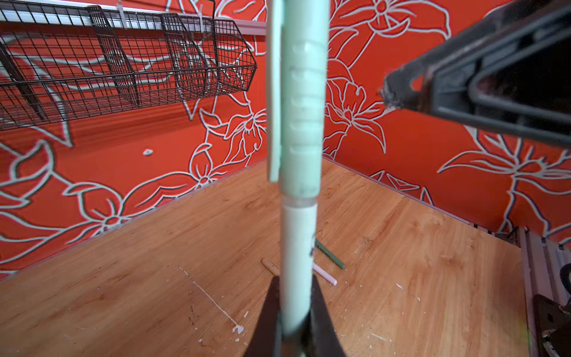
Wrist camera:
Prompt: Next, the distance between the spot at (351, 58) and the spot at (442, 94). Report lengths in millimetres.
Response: 687 millimetres

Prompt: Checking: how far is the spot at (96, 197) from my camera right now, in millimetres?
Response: 447 millimetres

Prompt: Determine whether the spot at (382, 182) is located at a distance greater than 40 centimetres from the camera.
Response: yes

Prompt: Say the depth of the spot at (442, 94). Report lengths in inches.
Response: 3.0 inches

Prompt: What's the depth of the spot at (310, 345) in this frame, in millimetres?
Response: 70 millimetres

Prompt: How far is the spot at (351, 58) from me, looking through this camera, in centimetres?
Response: 66.5 centimetres

